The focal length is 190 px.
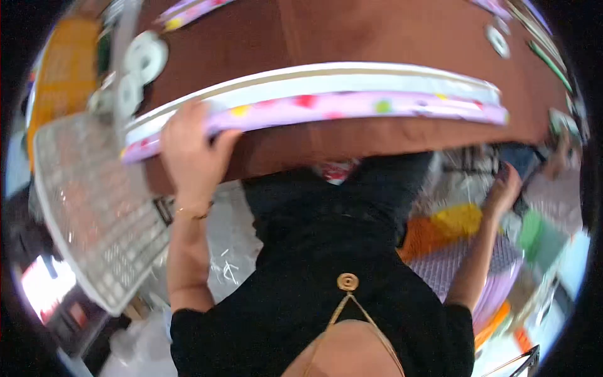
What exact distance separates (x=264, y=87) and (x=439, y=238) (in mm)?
1061

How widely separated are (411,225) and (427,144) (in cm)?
95.1

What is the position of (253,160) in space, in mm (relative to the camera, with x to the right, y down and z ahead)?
(-63, -37, 251)

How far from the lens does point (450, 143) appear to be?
0.23 metres

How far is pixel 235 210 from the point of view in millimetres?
1140

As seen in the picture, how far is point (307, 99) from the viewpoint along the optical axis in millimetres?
197

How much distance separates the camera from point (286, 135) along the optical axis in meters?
0.23

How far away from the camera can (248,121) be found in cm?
20.6

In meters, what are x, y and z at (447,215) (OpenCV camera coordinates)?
(0.994, 0.192, 1.020)

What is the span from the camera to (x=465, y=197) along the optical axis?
103.9 cm

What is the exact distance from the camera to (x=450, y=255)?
64.4 centimetres

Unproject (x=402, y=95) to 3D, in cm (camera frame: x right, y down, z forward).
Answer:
(12.0, -11.0, 18.7)

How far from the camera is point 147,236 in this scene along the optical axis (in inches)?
20.86

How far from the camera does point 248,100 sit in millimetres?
203

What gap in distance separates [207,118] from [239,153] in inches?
2.50

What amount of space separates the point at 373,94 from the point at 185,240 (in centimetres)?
32.8
